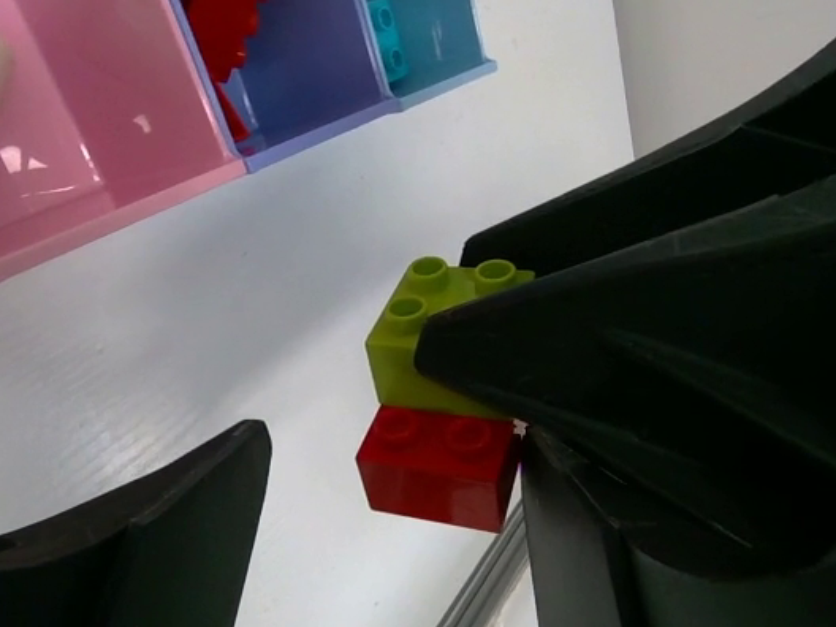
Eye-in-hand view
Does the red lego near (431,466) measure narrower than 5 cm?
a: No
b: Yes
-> b: Yes
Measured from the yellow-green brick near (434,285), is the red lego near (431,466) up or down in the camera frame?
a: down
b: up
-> a: down
